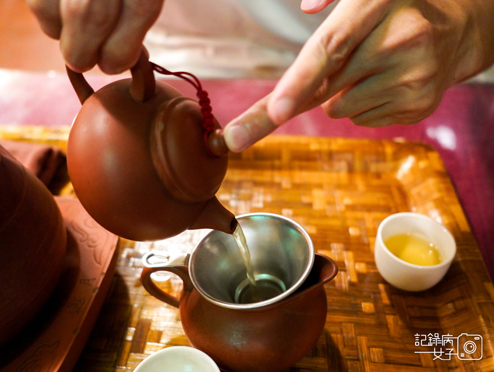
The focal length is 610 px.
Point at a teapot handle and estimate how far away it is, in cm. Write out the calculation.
Position in the image: (136, 86)
Edge pixels: (72, 85), (153, 78)
Size in pixels = √((153 − 72)² + (85 − 78)²) = 81 px
Real size ≈ 4.3 cm
Distance = focal length × real size / size in pixels = 610 × 4.3 / 81 = 32.4 cm
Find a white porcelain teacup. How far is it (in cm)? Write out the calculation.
Position in the image: (404, 268)
Edge pixels: (397, 213), (428, 288)
Size in pixels = √((428 − 397)² + (288 − 213)²) = 81 px
Real size ≈ 6.1 cm
Distance = focal length × real size / size in pixels = 610 × 6.1 / 81 = 45.9 cm
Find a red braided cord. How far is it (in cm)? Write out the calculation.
Position in the image: (201, 101)
Edge pixels: (152, 62), (215, 156)
Size in pixels = √((215 − 152)² + (156 − 62)²) = 113 px
Real size ≈ 6.1 cm
Distance = focal length × real size / size in pixels = 610 × 6.1 / 113 = 32.9 cm
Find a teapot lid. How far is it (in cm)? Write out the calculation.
Position in the image: (187, 151)
Edge pixels: (171, 99), (203, 200)
Size in pixels = √((203 − 171)² + (200 − 99)²) = 106 px
Real size ≈ 5.5 cm
Distance = focal length × real size / size in pixels = 610 × 5.5 / 106 = 31.7 cm
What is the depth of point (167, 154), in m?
0.31
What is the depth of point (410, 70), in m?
0.36
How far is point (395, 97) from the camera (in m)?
0.38
